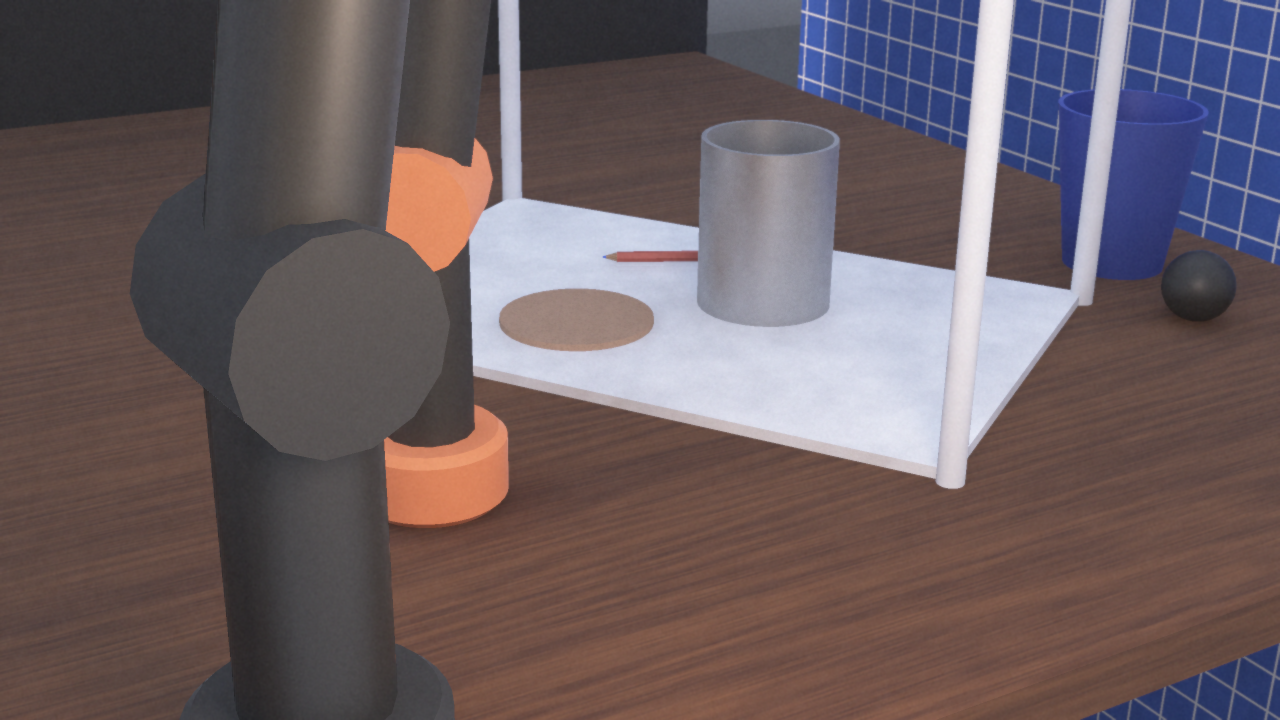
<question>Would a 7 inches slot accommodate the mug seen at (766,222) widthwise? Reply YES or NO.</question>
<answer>YES</answer>
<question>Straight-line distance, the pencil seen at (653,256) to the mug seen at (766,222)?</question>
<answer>5.4 inches</answer>
